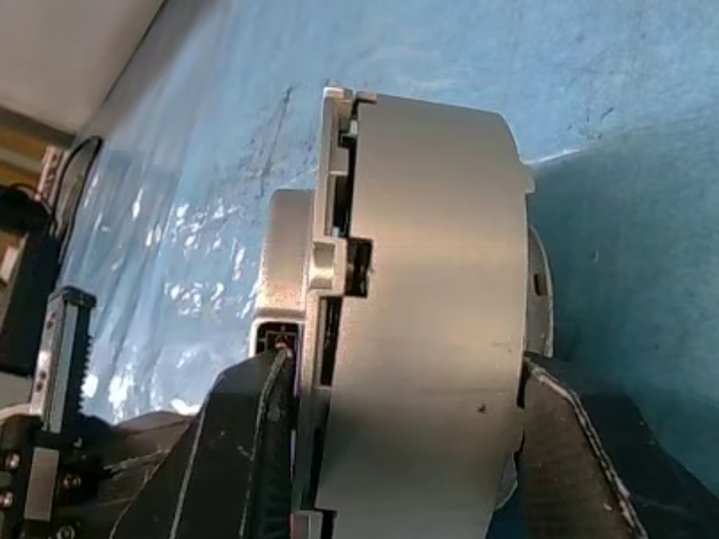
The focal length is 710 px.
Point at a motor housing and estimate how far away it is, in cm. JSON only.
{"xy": [425, 325], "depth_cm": 9.1}
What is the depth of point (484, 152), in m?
0.11
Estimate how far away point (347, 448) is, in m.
0.09
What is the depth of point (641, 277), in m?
0.12
